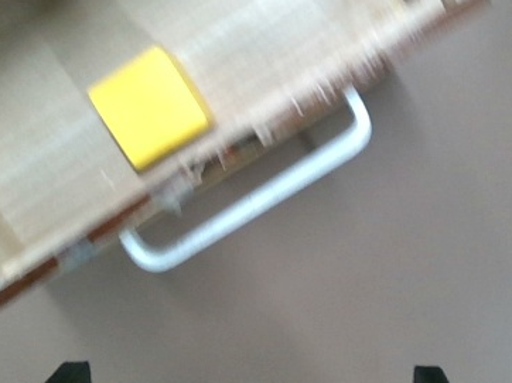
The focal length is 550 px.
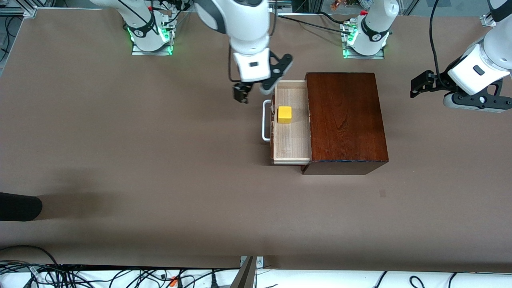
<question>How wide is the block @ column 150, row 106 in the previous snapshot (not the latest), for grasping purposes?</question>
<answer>0.051 m</answer>
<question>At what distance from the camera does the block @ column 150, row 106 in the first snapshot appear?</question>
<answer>0.297 m</answer>
